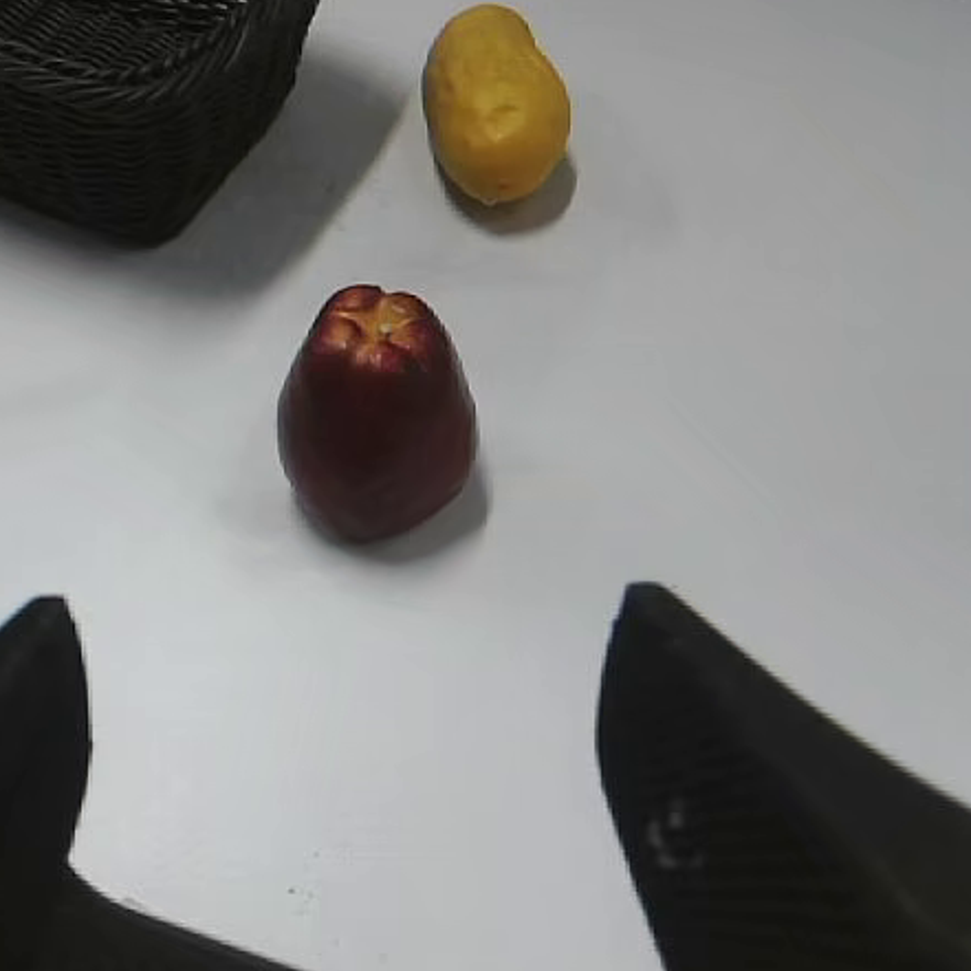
> To pick up the dark red apple seen at [379, 439], how wide is it across? Reply in plain English.
About 65 millimetres, judging by the image.
> What's the z-distance of the dark red apple seen at [379, 439] from the camera? Reply in plain English.
The camera is 340 millimetres from the dark red apple seen at [379, 439].
